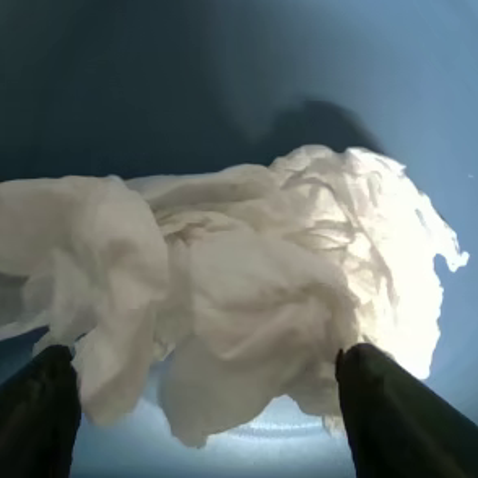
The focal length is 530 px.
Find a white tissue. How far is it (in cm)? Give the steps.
Position in the image: (246, 267)
Opposite edges: (188, 176), (204, 443)
Size in the image = sqrt((204 - 188)**2 + (443 - 176)**2) = 267 px
Physical size ~ 5.0 cm
Distance from the camera = focal length * physical size / size in the image = 530 * 5.0 / 267 = 9.9 cm
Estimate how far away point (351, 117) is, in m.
0.12
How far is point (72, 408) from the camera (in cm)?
9.2
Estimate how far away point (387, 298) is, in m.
0.11
